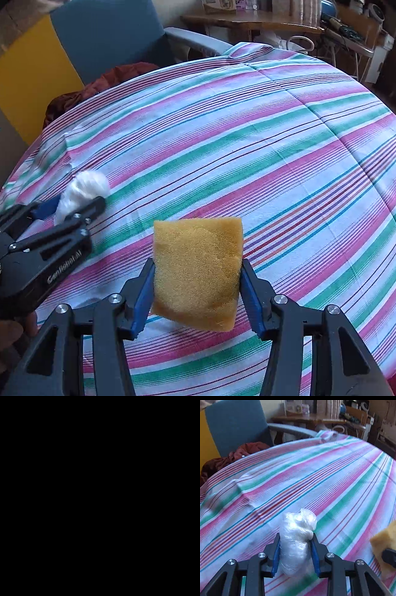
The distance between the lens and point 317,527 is 0.136 m.
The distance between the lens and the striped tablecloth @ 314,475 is 0.199 m.
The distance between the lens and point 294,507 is 0.155 m.
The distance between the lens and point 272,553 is 0.077 m.
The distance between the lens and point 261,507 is 0.154 m.
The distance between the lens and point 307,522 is 0.109 m.
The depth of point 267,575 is 0.058 m.
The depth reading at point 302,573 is 0.098 m.
